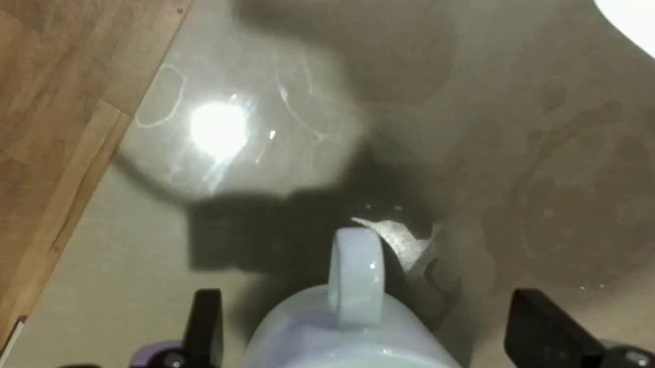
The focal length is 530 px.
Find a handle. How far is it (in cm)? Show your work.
Position in the image: (357, 259)
Edges: (356, 227), (356, 325)
Size in the image = 325 − 227 = 98 px
Actual size ≈ 3.0 cm
Distance = focal length × actual size / size in the image = 530 × 3.0 / 98 = 16.2 cm
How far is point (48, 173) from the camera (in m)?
1.142
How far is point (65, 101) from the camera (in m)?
1.090
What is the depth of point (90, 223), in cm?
21.0
